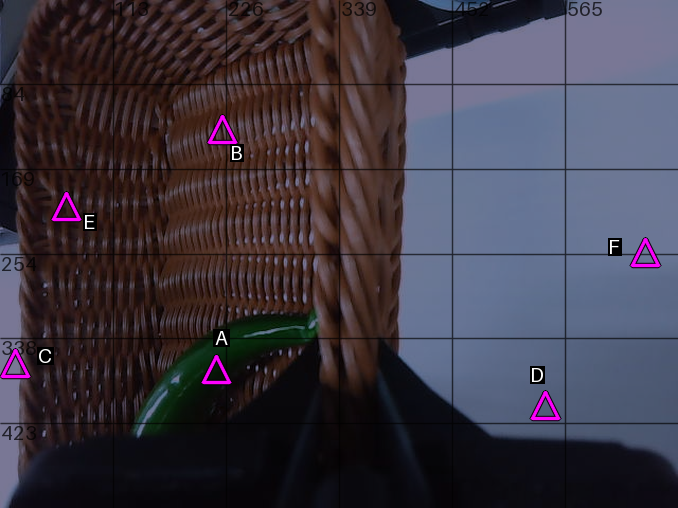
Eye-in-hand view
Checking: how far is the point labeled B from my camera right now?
226 mm.

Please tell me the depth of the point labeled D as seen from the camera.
263 mm.

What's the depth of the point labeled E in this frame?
224 mm.

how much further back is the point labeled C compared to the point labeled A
414 mm.

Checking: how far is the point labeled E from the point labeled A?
117 mm.

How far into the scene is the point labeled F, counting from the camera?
268 mm.

